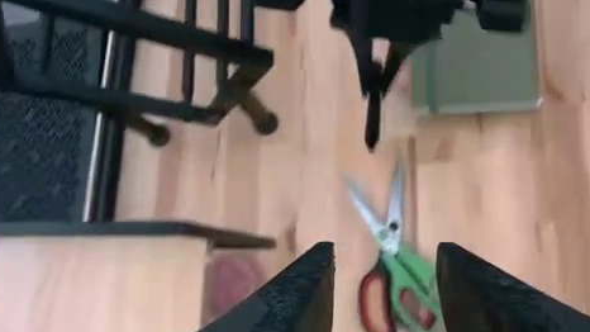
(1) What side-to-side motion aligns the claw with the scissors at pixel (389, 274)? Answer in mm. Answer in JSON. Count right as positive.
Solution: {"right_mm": 27}
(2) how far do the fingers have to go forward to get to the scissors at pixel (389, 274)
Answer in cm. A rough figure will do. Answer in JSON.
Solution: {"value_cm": 26}
